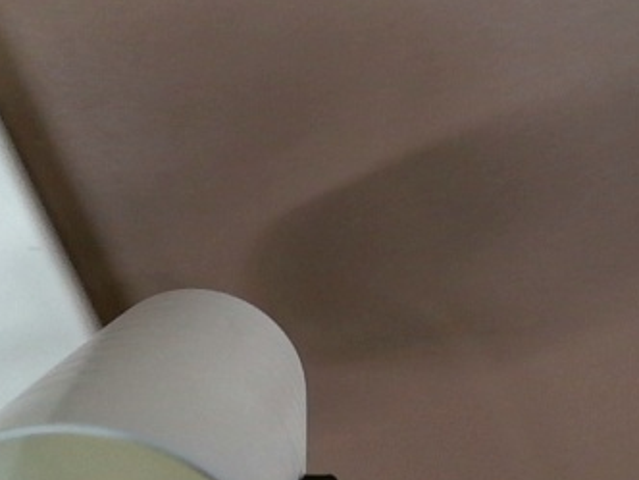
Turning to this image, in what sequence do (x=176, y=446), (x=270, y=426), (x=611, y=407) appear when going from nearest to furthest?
(x=176, y=446) < (x=270, y=426) < (x=611, y=407)

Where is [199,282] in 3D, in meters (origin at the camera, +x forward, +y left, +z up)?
(0.252, 0.040, -0.014)

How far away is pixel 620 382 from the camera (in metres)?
0.249

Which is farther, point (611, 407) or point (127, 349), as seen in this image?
point (611, 407)

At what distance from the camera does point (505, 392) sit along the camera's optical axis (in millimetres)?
254

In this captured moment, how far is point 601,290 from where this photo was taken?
239mm

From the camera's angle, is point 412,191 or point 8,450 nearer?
point 8,450

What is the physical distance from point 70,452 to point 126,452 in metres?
0.016

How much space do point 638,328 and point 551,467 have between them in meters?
0.060

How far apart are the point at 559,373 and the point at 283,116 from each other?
0.412 feet

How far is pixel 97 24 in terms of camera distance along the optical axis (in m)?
0.228

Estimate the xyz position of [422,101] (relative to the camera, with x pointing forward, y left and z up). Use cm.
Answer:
(22.6, -3.1, 4.2)

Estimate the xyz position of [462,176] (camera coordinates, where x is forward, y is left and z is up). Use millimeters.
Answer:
(232, -45, 20)

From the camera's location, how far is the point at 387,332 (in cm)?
25.1

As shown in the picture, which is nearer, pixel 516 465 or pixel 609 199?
pixel 609 199

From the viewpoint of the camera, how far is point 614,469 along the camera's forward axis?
0.259m

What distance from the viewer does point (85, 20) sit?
0.228 m

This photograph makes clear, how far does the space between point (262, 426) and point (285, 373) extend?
0.035 m

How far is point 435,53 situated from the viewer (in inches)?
8.70

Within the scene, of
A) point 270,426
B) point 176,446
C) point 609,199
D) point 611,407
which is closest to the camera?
point 176,446

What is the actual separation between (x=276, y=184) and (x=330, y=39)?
4.8cm

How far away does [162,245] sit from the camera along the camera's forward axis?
0.249 meters

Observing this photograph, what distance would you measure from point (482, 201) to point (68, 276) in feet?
0.450
